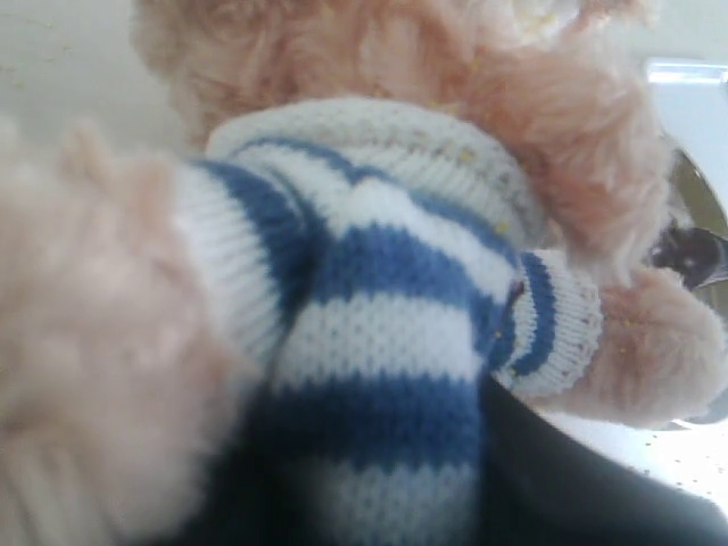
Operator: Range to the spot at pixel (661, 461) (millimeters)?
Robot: Approximately 300 millimeters
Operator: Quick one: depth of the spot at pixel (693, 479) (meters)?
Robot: Approximately 0.31 meters
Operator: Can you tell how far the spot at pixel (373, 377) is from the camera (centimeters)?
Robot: Approximately 7 centimeters
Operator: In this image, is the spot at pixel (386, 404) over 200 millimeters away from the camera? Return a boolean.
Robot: False
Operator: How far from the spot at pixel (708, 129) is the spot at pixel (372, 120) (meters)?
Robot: Approximately 0.47 meters
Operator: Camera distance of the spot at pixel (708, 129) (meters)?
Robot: Approximately 0.46 meters
